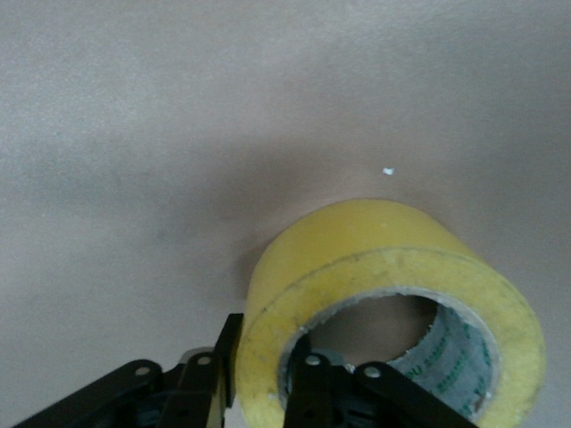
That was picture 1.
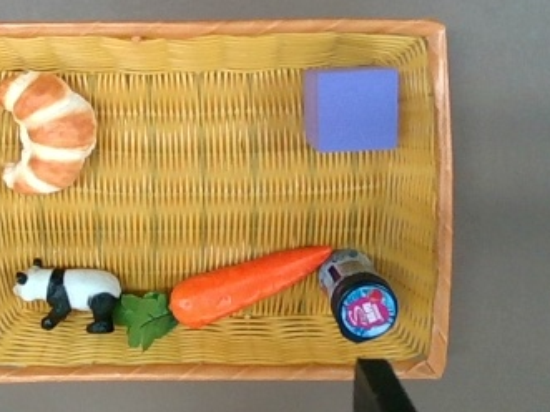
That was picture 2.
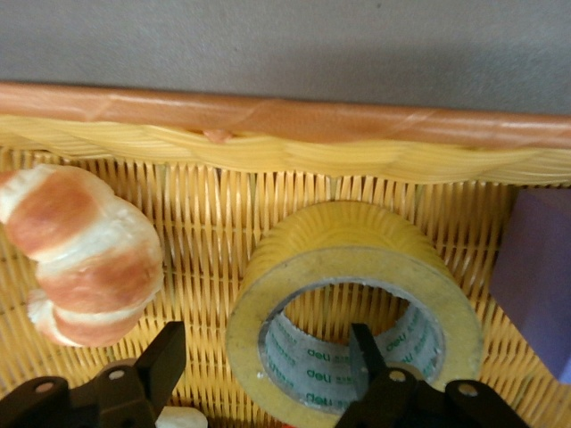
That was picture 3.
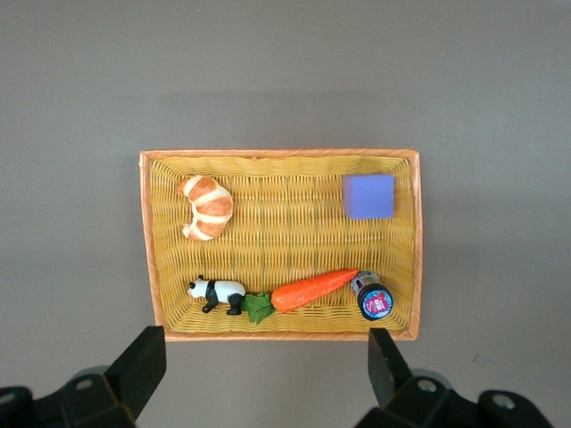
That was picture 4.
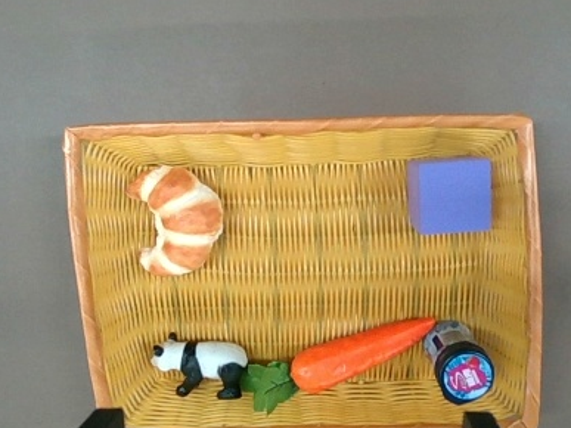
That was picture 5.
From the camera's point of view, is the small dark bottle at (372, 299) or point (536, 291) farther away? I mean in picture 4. point (536, 291)
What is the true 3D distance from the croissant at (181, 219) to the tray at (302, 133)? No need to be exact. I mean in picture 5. about 129 millimeters
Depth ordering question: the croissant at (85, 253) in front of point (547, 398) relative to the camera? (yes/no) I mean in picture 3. yes
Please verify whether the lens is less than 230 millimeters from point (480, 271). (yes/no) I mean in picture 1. yes
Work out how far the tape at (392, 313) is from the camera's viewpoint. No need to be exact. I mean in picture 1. about 163 millimeters
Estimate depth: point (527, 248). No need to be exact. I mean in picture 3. about 156 millimeters
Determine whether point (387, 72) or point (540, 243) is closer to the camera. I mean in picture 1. point (387, 72)
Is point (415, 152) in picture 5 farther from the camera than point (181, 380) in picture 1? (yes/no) yes
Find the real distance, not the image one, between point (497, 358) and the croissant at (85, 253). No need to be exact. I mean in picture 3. about 233 millimeters
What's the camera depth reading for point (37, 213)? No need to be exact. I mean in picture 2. about 539 millimeters
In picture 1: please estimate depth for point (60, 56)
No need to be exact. about 126 millimeters
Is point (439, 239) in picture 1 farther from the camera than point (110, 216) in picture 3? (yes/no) no
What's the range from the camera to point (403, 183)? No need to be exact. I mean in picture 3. about 172 millimeters
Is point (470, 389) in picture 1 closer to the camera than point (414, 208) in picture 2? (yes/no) yes
